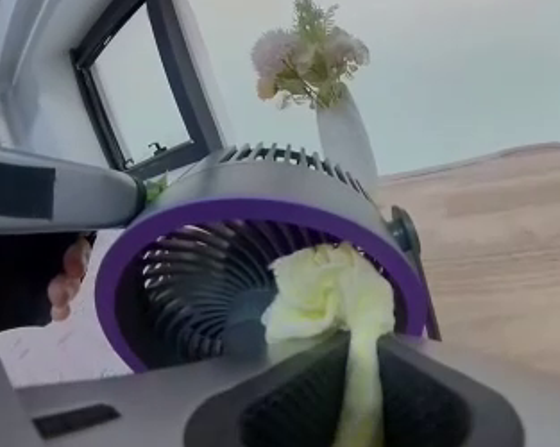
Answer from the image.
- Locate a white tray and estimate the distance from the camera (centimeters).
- This image doesn't seem to have a white tray in it.
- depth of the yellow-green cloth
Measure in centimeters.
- 10.9 cm
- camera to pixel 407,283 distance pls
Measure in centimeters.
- 10.3 cm
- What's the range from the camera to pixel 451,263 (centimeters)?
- 23.5 cm
